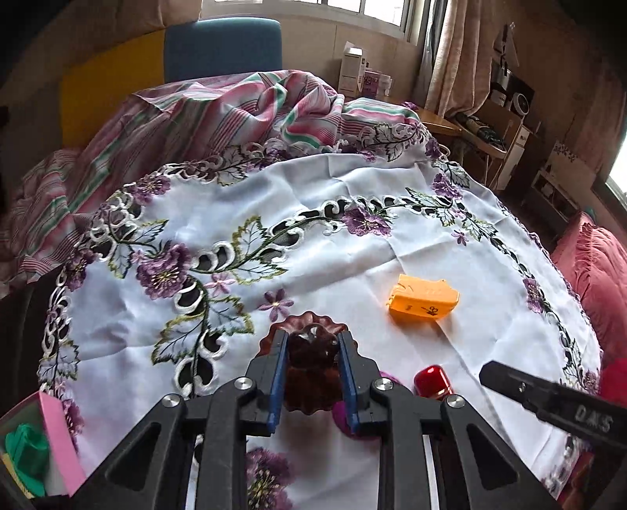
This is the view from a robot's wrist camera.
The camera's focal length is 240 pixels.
From the tablecloth @ <313, 219> to point <353, 186> it is 8.5 cm.
Checking point <113, 326> against point <303, 159>, the one with less depth is point <113, 326>.
The estimated depth of the tablecloth @ <313, 219> from the camera is 26.2 cm.
Point <353, 186> is at a depth of 29.9 cm.
